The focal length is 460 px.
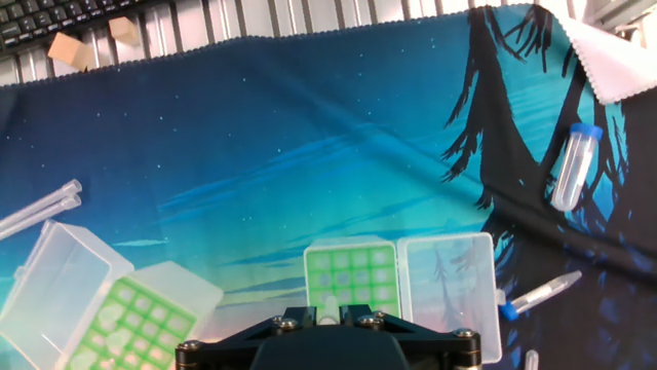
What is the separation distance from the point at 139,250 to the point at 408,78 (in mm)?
390

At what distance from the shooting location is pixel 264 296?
0.569 m

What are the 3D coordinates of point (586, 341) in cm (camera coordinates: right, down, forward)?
(31.2, 18.4, 57.1)

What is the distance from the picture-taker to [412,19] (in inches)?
22.46

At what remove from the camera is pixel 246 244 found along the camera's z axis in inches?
22.42

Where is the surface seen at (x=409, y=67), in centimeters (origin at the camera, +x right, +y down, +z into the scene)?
(9.4, -15.3, 57.0)

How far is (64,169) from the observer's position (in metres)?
0.568

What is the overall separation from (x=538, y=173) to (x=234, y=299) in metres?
0.403

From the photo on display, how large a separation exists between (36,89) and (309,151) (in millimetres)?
342

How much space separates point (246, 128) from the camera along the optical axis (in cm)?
56.9

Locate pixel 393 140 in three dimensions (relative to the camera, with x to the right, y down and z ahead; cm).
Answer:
(7.5, -6.3, 56.8)

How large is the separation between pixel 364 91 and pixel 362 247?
220mm

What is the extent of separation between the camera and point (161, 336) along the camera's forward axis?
0.434 m

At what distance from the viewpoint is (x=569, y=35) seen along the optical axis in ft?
1.806

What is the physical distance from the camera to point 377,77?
570 millimetres

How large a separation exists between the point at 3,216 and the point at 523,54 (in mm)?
666

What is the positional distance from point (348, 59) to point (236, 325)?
0.353 m

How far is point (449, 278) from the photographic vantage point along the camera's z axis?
0.570 meters
